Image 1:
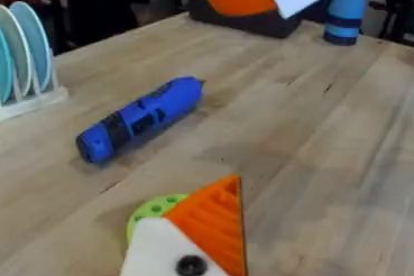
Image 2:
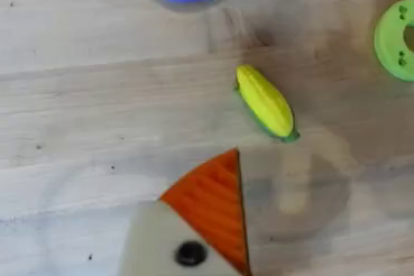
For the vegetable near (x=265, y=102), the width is 3.5 centimetres.
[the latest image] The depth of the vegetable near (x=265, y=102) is 39.8 centimetres.
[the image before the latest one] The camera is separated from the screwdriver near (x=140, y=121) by 48.1 centimetres.
